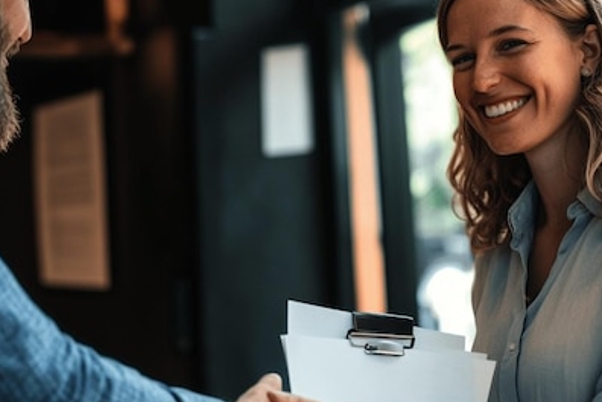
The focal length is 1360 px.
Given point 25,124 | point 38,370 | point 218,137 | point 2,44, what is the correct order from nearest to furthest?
point 38,370 → point 2,44 → point 218,137 → point 25,124

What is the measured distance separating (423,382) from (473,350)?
18cm

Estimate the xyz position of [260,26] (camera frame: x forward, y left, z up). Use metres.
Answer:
(3.91, 0.12, 0.50)

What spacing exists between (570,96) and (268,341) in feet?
6.67

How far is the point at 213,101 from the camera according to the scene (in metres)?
3.86

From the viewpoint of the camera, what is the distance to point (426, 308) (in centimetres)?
363

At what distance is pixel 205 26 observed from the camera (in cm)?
386

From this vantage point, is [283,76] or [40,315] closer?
[40,315]

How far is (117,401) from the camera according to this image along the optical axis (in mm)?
1514

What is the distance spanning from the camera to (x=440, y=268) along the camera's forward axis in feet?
11.7

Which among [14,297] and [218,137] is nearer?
[14,297]

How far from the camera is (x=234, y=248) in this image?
385 cm

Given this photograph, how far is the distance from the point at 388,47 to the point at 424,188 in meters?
0.43

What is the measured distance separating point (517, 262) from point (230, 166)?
188cm

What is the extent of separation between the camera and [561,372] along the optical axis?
183 cm

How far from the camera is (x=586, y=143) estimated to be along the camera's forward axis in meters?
1.98

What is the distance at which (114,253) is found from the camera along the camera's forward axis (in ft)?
14.1

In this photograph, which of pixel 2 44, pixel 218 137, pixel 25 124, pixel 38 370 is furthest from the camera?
pixel 25 124

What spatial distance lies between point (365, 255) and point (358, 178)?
221 mm

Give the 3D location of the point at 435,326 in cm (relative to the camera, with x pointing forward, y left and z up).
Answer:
(354, -35, -33)

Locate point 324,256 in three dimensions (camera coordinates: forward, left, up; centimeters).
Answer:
(393, -7, -16)

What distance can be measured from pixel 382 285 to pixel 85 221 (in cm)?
109
